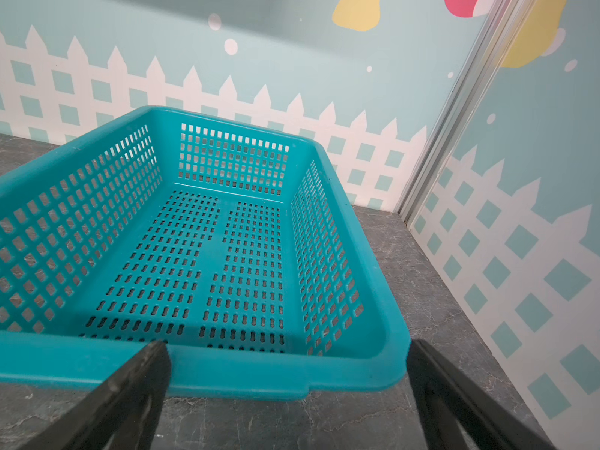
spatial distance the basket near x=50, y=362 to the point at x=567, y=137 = 468 mm
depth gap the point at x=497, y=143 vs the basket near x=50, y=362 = 291 mm
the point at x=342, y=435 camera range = 195 mm
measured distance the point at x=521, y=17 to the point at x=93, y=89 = 676 mm
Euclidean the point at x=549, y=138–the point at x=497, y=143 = 70 mm
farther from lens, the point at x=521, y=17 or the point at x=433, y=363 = the point at x=521, y=17
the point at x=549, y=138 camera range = 315 mm
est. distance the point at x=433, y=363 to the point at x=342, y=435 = 154 mm
